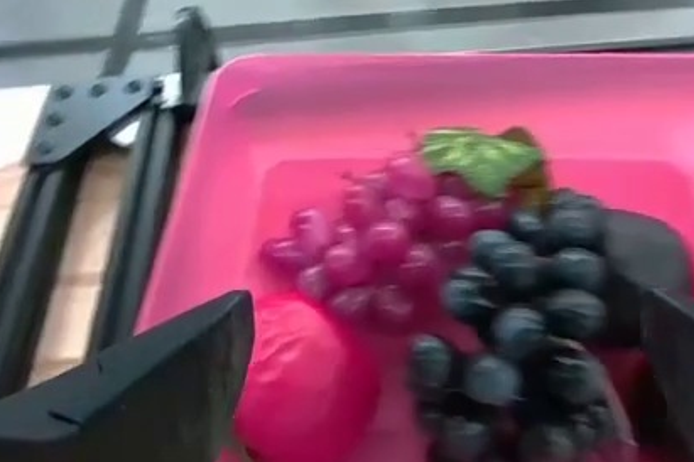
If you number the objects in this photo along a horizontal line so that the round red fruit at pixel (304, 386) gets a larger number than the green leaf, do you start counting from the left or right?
Right
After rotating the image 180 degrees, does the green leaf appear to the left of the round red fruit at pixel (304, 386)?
Yes
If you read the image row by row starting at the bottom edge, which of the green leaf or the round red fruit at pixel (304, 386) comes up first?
The round red fruit
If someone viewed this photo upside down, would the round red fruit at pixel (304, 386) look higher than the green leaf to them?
Yes
